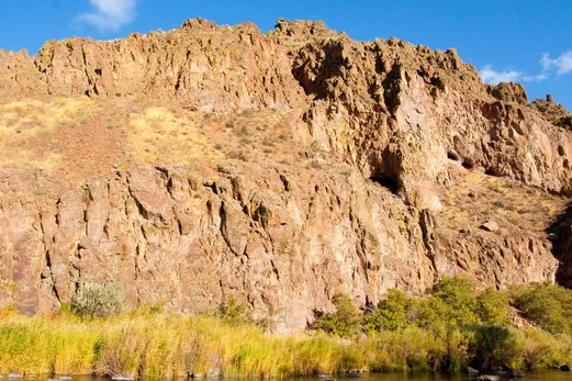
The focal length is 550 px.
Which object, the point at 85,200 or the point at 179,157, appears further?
the point at 179,157

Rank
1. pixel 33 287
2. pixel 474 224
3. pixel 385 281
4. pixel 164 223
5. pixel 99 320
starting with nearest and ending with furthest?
pixel 99 320
pixel 33 287
pixel 164 223
pixel 385 281
pixel 474 224

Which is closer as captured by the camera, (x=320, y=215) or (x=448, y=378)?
(x=448, y=378)

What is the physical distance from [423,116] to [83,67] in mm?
35822

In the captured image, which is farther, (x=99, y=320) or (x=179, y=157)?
(x=179, y=157)

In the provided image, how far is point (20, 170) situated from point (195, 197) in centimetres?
1102

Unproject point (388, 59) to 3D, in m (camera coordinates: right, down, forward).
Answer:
(11.82, -15.13, 63.96)

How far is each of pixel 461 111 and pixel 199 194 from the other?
39035mm

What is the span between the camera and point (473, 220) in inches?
2105

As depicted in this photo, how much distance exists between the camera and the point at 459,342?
2701 cm

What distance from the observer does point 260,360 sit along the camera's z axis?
21.0 meters

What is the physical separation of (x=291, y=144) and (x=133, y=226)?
21337 mm

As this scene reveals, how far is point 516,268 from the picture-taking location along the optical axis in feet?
163

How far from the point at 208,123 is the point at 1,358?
3641 cm

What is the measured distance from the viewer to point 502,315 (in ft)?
128

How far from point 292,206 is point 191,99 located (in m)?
21.3

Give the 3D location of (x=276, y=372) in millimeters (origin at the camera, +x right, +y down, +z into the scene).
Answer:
(-379, 6990, 21389)

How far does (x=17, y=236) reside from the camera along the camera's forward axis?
31339 millimetres

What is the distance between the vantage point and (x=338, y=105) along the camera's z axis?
58.3 m

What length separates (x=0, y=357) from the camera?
18.1m

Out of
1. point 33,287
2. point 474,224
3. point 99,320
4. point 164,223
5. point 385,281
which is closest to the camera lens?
point 99,320

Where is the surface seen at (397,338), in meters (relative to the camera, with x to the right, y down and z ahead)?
(5.30, 7.01, 26.35)

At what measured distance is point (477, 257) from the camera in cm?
4948
